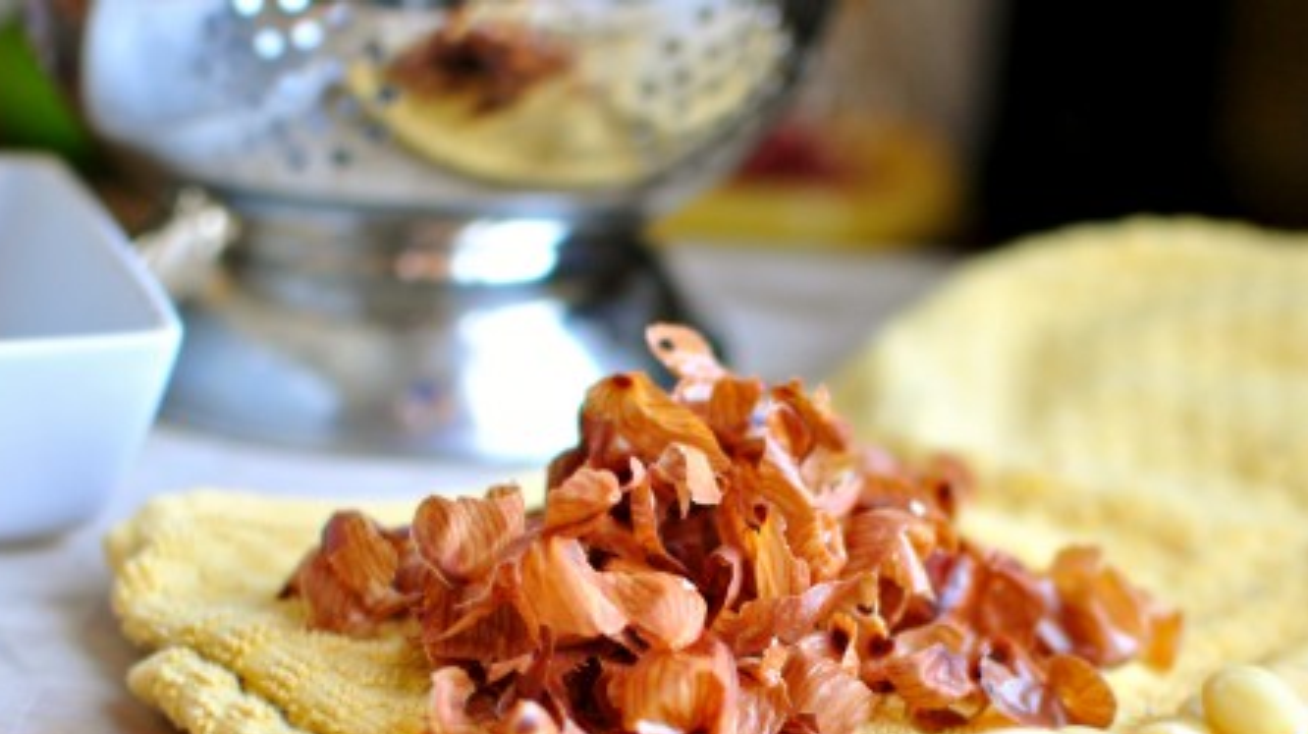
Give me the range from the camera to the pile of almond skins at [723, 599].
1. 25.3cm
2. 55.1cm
2. 55.1cm
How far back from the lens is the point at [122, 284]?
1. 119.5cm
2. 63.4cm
2. 63.4cm
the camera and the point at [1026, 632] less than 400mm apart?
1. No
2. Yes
1. No
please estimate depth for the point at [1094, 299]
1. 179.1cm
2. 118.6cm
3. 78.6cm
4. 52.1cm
3. 78.6cm
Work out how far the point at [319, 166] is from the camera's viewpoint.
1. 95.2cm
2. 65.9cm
2. 65.9cm
